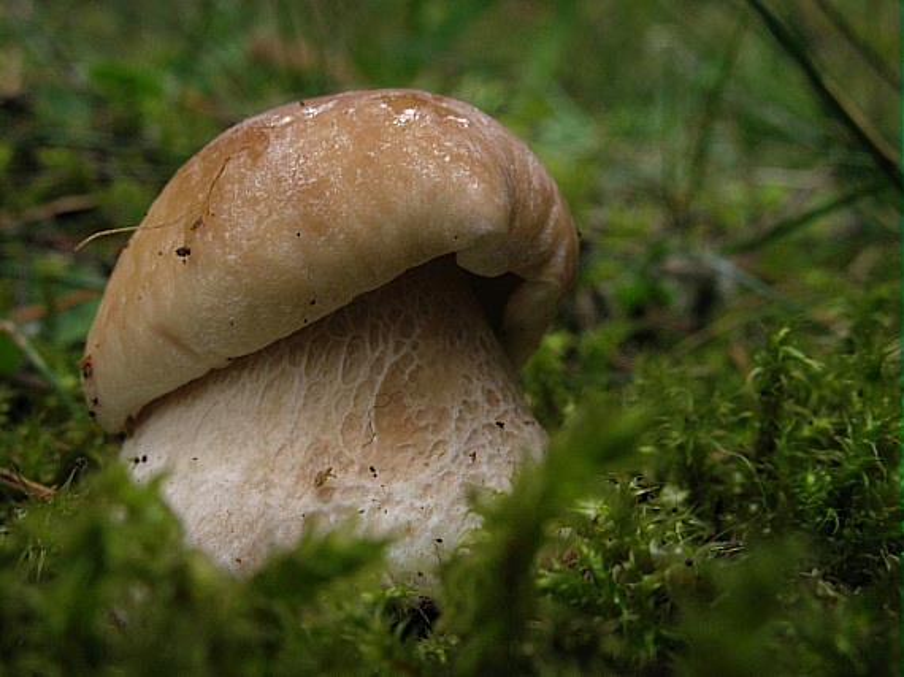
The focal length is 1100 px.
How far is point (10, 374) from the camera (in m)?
0.234
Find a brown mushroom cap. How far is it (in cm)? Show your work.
Position in the image: (321, 238)
Opposite edges: (97, 314), (540, 167)
Span in pixels = sqrt((540 - 97)^2 + (314 - 167)^2) = 467 px
Actual span ≈ 7.2 cm
Distance = focal length * actual span / span in pixels = 1100 * 7.2 / 467 = 17.0 cm
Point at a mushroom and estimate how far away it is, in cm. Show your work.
Position in the image: (335, 324)
Opposite edges: (164, 495), (516, 138)
Span in pixels = sqrt((516 - 164)^2 + (495 - 138)^2) = 501 px
Actual span ≈ 8.0 cm
Distance = focal length * actual span / span in pixels = 1100 * 8.0 / 501 = 17.6 cm
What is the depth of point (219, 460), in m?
0.180
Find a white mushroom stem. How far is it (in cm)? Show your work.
Position in the image: (348, 430)
Opposite edges: (135, 478), (516, 379)
Span in pixels = sqrt((516 - 135)^2 + (478 - 379)^2) = 394 px
Actual span ≈ 6.5 cm
Distance = focal length * actual span / span in pixels = 1100 * 6.5 / 394 = 18.1 cm
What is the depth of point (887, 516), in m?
0.179
